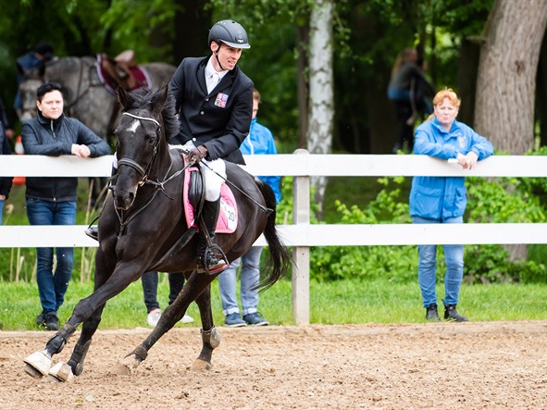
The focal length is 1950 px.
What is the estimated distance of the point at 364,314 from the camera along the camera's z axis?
1955 cm

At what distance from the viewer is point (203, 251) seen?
47.6 ft

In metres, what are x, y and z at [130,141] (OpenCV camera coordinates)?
(-0.93, -0.42, 12.74)

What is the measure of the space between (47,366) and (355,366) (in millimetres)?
3257

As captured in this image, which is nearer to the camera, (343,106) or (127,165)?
(127,165)

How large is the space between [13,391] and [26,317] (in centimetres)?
583

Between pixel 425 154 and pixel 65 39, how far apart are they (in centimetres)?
3053

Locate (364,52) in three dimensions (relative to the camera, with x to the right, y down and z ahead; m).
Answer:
(2.09, -3.53, 45.13)

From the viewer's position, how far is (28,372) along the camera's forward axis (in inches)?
492

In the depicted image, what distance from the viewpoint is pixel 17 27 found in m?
48.1

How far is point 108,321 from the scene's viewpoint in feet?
60.1

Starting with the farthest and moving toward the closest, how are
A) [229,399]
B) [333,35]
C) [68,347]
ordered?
[333,35] > [68,347] > [229,399]

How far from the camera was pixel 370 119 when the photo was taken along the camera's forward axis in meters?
47.1

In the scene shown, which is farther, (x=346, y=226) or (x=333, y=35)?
(x=333, y=35)

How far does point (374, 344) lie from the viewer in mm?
17394

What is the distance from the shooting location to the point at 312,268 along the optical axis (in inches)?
959

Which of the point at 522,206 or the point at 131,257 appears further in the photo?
the point at 522,206

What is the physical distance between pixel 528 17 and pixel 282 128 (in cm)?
3431

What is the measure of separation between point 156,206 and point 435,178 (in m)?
5.92

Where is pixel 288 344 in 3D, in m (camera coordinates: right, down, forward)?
(0.13, 1.24, 17.30)

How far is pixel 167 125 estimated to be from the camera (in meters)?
13.7

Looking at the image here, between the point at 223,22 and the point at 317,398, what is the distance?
365 centimetres

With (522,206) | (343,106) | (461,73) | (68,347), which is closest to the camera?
(68,347)
